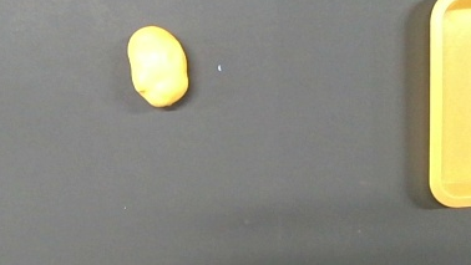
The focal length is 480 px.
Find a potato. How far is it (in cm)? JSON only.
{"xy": [157, 66], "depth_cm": 54.6}
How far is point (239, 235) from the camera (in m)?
0.633
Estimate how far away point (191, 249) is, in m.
0.638
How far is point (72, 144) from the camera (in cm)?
61.6
